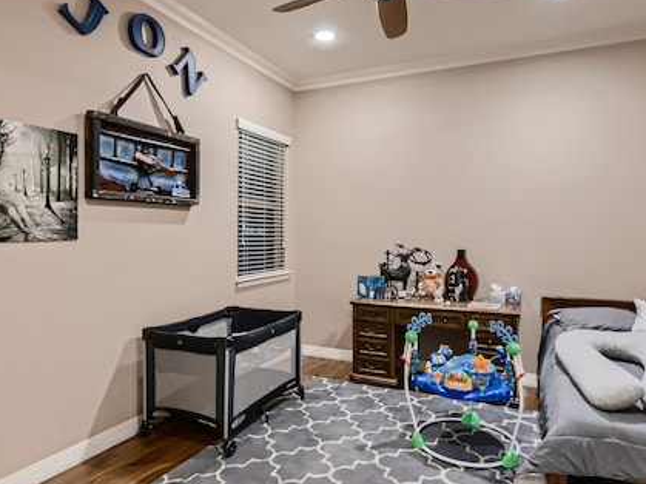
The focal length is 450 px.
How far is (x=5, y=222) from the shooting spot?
2.24 metres

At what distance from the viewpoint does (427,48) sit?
3.84 m

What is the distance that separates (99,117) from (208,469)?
2.06 metres

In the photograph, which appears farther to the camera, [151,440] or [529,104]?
[529,104]

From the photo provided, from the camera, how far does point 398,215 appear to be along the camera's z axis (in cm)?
433

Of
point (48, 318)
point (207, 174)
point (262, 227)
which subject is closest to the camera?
point (48, 318)

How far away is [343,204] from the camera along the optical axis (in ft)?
15.0

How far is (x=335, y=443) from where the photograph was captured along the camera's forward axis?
2763mm

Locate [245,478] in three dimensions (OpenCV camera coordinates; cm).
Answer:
(-40, 123, 239)

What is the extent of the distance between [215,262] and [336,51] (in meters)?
2.10

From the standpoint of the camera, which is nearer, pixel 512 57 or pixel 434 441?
pixel 434 441

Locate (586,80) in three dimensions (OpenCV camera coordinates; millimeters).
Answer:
(2160, -1319, 3591)

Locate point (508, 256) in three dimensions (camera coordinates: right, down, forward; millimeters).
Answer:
(1620, 126, 3886)

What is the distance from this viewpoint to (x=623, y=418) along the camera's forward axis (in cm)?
201

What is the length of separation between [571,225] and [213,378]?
3018mm

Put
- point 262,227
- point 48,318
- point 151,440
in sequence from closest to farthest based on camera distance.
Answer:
point 48,318 → point 151,440 → point 262,227

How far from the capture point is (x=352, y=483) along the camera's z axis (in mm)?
2333

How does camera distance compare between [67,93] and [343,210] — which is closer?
[67,93]

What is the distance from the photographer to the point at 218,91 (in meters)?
3.65

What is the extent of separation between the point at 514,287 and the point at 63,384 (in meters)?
3.35

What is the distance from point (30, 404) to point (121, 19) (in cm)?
227

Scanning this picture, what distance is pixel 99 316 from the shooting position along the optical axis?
8.93ft

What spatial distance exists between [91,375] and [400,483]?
183 centimetres
